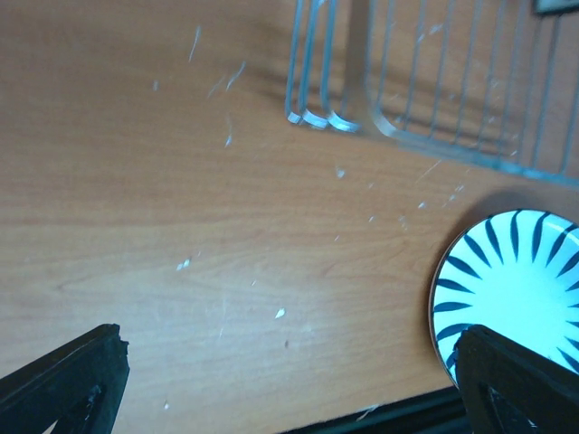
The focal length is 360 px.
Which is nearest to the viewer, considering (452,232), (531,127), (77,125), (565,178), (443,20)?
(77,125)

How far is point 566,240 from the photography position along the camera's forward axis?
1.217 feet

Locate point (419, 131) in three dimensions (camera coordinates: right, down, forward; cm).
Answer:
(11.5, -7.5, 30.5)

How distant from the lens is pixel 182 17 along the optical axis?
20.5cm

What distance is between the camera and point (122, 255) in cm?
20.6

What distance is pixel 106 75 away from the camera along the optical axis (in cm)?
19.0

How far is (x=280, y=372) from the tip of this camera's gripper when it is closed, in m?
0.19

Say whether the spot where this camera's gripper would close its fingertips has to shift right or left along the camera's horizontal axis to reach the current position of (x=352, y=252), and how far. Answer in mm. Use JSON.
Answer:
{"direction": "right", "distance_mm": 52}

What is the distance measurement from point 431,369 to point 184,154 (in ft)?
1.04

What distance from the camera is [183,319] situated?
227 millimetres

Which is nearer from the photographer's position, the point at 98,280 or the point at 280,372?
the point at 98,280

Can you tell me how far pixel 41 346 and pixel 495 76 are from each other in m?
0.43

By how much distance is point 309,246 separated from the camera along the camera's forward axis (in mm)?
266

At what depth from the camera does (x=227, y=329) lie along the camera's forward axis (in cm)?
24.3

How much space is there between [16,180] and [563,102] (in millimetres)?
525

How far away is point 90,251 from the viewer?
198 millimetres

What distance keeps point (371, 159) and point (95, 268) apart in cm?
21.0

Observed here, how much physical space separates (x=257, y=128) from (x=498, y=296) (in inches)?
12.04

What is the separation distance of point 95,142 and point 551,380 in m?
0.21

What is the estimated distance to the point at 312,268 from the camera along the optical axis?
270 millimetres

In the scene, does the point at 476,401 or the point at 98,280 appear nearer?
the point at 476,401

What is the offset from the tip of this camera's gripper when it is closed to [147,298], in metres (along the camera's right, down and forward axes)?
(-0.086, 0.015, 0.121)

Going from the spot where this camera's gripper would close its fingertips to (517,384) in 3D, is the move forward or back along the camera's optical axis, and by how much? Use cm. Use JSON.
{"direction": "back", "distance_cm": 2.6}

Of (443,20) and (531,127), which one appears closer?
(443,20)

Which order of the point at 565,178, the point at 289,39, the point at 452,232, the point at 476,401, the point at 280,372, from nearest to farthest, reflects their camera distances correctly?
the point at 476,401 < the point at 289,39 < the point at 280,372 < the point at 452,232 < the point at 565,178

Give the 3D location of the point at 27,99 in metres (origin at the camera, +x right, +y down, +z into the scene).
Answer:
(-0.130, -0.060, 0.176)

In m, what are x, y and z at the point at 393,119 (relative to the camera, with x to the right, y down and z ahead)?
(0.088, -0.081, 0.290)
